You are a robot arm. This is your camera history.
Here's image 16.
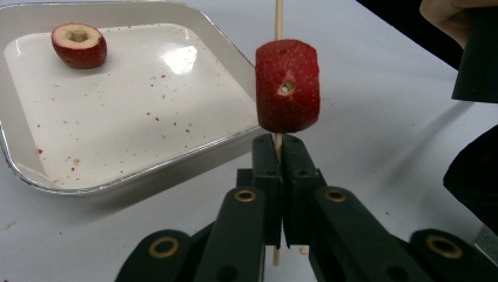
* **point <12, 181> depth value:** 11.8 cm
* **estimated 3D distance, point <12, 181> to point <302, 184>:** 13.4 cm
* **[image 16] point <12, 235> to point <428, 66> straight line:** 44.2 cm
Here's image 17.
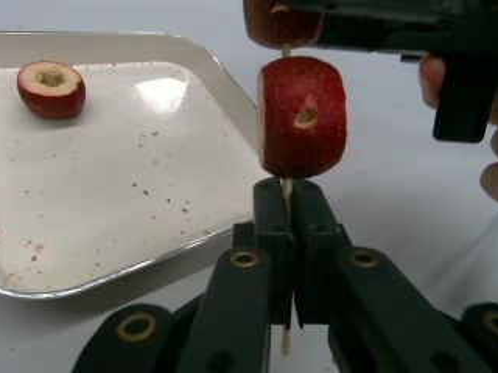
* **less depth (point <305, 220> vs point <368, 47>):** Point <305, 220>
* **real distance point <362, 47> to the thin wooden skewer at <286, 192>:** 4.9 cm
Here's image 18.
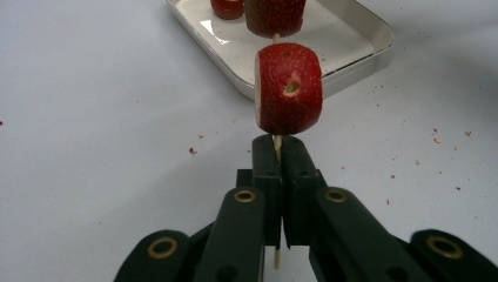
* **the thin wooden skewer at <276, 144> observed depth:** 9.2 cm
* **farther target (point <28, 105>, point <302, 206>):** Point <28, 105>
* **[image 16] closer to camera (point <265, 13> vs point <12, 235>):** Point <12, 235>
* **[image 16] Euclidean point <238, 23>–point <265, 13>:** 5.1 cm
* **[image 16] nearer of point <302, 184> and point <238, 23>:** Point <302, 184>
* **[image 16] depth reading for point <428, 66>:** 34.4 cm
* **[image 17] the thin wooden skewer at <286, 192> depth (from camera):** 9.3 cm
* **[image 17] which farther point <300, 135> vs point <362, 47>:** Point <362, 47>
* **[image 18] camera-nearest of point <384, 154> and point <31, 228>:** Point <31, 228>
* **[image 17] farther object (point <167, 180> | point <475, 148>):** Point <475, 148>
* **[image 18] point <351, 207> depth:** 6.4 cm
